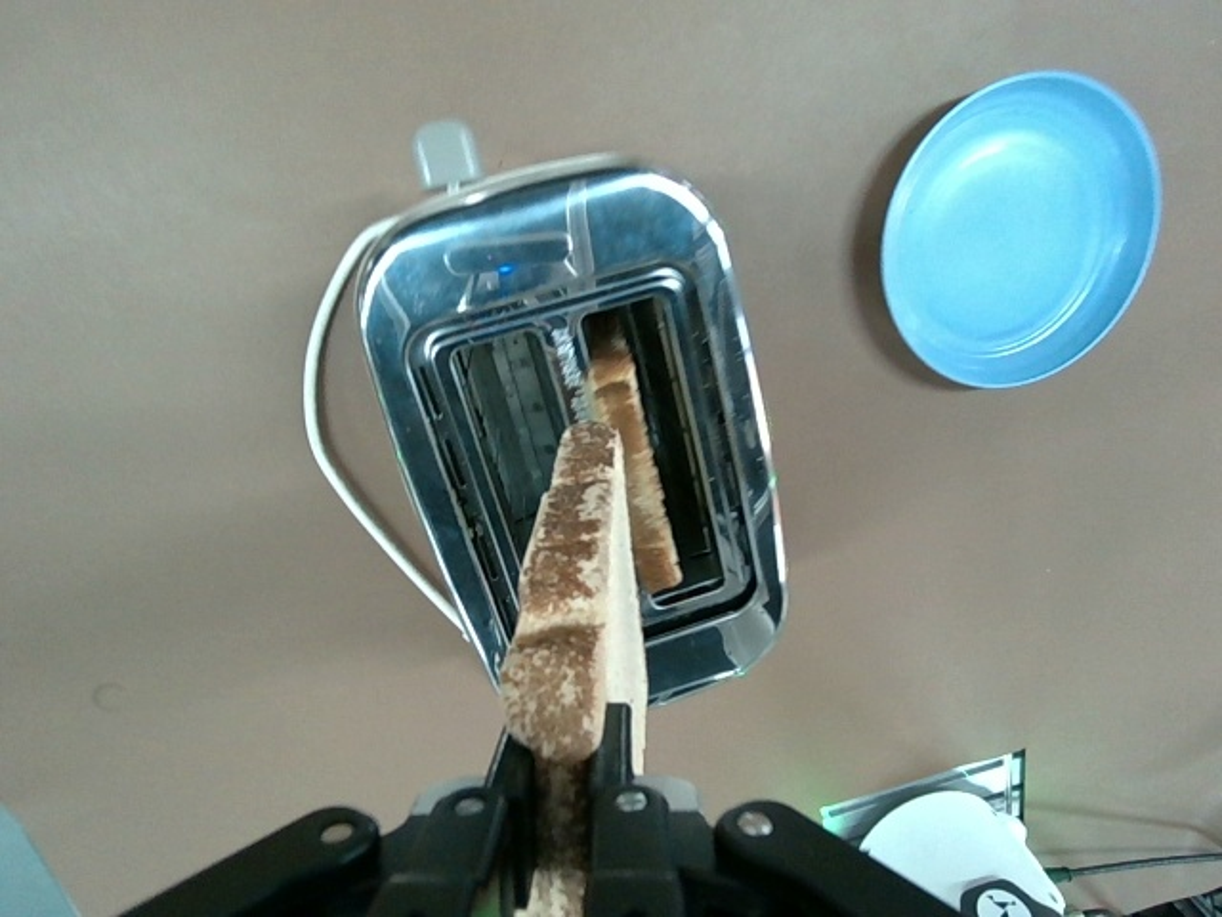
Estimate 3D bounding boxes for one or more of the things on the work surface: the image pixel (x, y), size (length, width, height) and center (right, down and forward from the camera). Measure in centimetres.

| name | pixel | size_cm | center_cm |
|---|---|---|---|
| blue plate | [1018, 232] | [19.3, 19.2, 1.9] | [27.3, -14.7, 49.5] |

